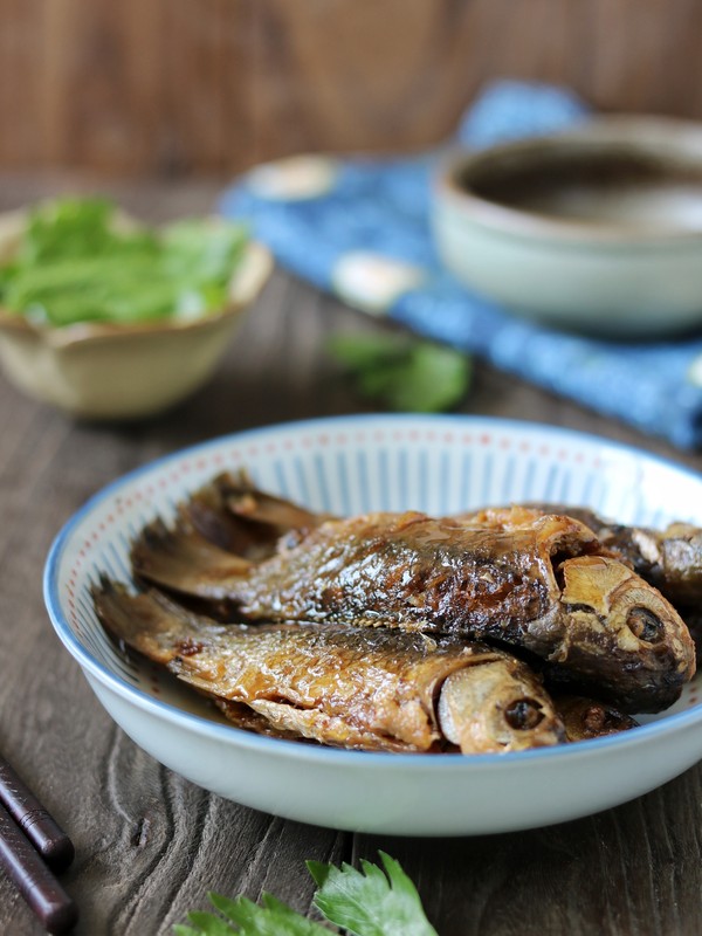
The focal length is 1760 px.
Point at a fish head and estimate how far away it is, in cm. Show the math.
Position in the image: (497, 708)
Opposite edges: (439, 696), (561, 722)
Size in pixels = sqrt((561 - 439)**2 + (722 - 696)**2) = 125 px
True size ~ 2.7 cm
Depth = focal length * true size / size in pixels = 1760 * 2.7 / 125 = 38.0 cm
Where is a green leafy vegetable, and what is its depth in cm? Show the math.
Position in the image: (404, 371)
Opposite edges: (329, 350), (467, 387)
Size in pixels = sqrt((467 - 329)**2 + (387 - 350)**2) = 143 px
True size ~ 5.7 cm
Depth = focal length * true size / size in pixels = 1760 * 5.7 / 143 = 70.2 cm
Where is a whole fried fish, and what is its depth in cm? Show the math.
Position in the image: (343, 681)
Opposite edges: (104, 625), (561, 723)
Size in pixels = sqrt((561 - 104)**2 + (723 - 625)**2) = 467 px
True size ~ 10.9 cm
Depth = focal length * true size / size in pixels = 1760 * 10.9 / 467 = 41.1 cm
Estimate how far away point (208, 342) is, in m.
0.658
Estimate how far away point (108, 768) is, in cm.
45.8
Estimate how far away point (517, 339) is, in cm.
71.7
